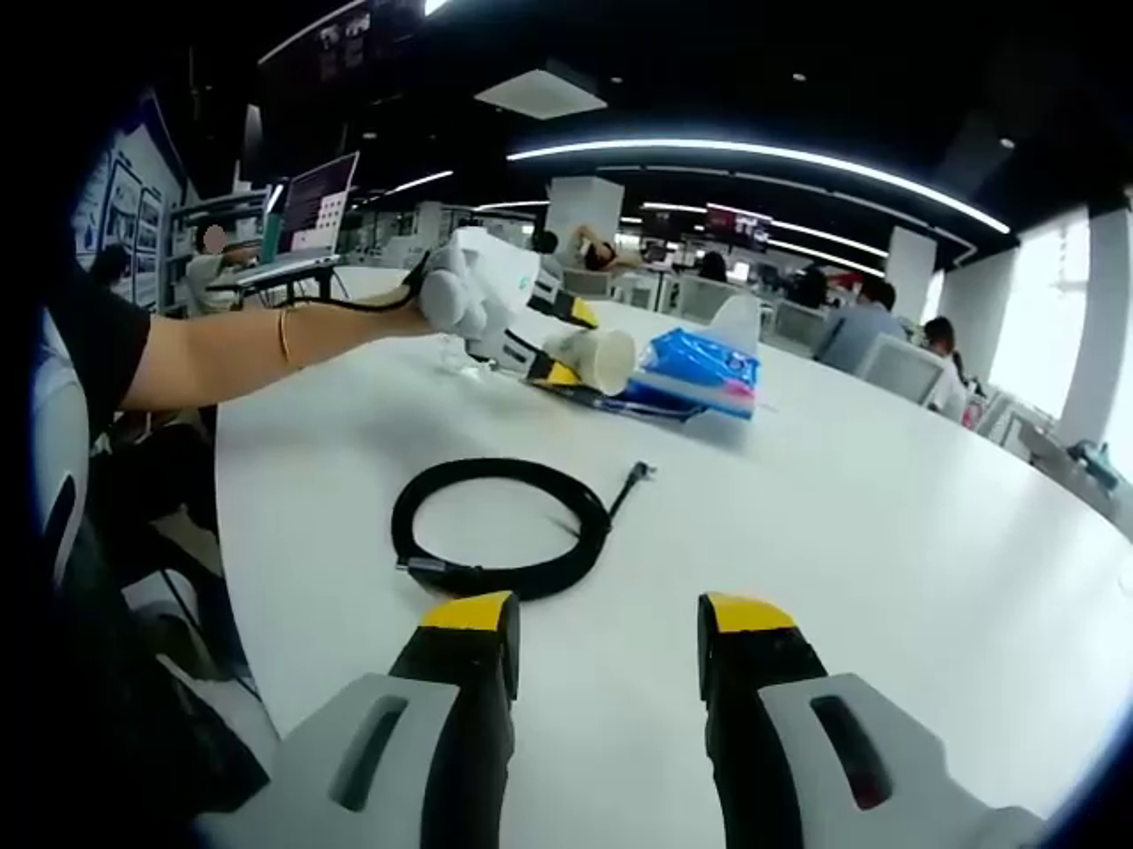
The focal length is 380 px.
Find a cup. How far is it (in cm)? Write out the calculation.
Position in the image: (599, 354)
Edge pixels: (560, 336), (632, 371)
Apparent size = √((632 − 560)² + (371 − 336)²) = 80 px
True size ≈ 8.5 cm
Distance from the camera = focal length × true size / apparent size = 380 × 8.5 / 80 = 40.4 cm
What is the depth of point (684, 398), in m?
0.371
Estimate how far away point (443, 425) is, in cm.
32.0
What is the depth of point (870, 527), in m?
0.254
